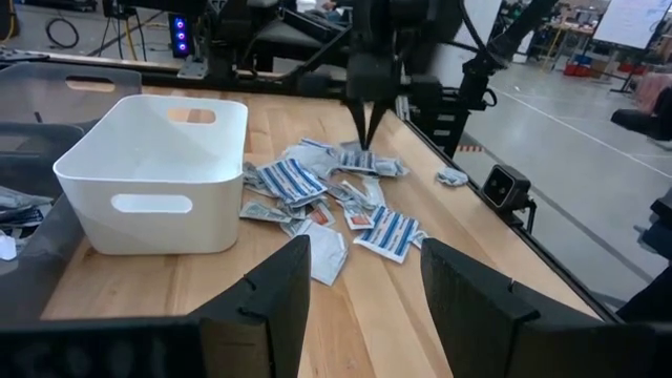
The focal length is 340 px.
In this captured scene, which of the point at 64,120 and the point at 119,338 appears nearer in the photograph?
the point at 119,338

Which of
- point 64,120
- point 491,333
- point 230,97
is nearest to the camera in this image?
point 491,333

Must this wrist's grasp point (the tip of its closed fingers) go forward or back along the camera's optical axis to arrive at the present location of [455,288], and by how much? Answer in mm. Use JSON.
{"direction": "back", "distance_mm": 28}

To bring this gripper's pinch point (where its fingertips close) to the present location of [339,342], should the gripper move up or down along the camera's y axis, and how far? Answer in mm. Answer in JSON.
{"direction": "down", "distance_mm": 99}

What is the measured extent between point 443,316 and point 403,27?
371mm

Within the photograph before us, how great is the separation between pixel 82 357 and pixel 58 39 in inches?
173.69

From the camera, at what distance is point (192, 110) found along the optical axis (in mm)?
443

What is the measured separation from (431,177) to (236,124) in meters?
0.29

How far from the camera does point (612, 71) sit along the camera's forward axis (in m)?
3.39

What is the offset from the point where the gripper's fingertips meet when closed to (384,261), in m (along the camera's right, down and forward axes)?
(0.037, 0.052, 0.239)

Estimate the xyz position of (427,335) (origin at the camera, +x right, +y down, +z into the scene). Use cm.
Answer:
(7.4, 12.0, 28.4)

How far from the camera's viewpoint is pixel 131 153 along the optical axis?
41.4 centimetres

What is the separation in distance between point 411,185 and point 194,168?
29.9 centimetres

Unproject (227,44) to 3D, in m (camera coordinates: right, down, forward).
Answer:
(-0.234, -0.309, 0.707)

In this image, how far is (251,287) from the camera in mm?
71

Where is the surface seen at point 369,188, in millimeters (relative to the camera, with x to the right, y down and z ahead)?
(40, -6, 458)

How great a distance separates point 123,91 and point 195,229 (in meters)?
0.33

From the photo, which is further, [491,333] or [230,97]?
[230,97]

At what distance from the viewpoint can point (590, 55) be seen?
347.8cm

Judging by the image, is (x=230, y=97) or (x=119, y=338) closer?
(x=119, y=338)

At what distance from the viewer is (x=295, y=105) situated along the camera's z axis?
70.9cm

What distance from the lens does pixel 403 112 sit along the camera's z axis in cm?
75.5

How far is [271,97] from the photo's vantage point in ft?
2.40

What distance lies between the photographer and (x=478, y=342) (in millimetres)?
72

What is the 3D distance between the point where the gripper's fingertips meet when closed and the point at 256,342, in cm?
5.9

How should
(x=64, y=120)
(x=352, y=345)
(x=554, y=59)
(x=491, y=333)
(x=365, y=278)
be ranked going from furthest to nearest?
(x=554, y=59)
(x=64, y=120)
(x=365, y=278)
(x=352, y=345)
(x=491, y=333)

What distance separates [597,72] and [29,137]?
4.48 metres
